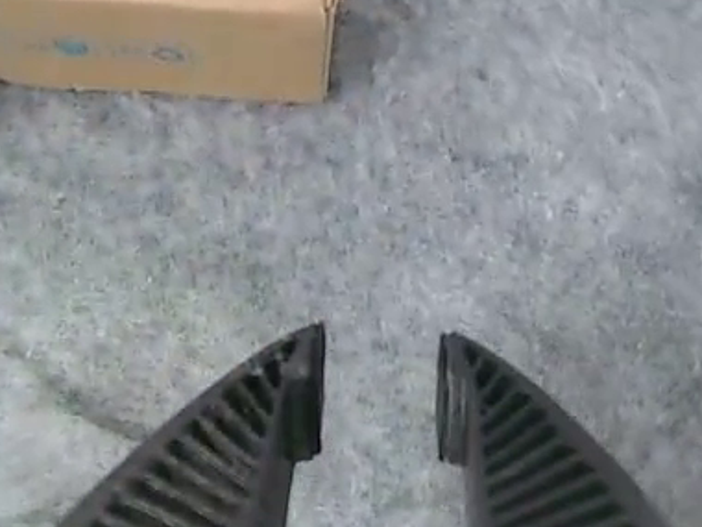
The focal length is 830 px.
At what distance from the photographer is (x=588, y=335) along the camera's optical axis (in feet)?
0.741

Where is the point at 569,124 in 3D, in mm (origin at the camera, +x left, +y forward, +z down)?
(-65, 243, -41)

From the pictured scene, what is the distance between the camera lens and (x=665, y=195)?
237 millimetres

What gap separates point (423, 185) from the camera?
9.32 inches

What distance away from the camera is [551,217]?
23.5cm

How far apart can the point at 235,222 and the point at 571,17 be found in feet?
0.398

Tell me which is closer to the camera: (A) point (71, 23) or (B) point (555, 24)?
(A) point (71, 23)

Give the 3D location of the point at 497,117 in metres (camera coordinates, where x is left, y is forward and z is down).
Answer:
(-0.043, 0.243, -0.043)

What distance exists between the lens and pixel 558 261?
0.231m

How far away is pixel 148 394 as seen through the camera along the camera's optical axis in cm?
22.0

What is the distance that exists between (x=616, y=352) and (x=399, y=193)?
0.075 metres

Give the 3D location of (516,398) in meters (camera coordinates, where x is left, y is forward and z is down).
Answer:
(-0.023, 0.117, 0.019)

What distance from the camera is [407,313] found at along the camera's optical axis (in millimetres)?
227

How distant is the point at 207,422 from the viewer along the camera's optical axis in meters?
0.113

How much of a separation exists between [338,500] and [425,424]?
2.9cm

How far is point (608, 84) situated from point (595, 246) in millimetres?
52

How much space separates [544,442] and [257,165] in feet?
0.486

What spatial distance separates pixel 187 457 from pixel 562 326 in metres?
0.142

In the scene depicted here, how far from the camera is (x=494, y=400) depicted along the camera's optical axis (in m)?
0.119
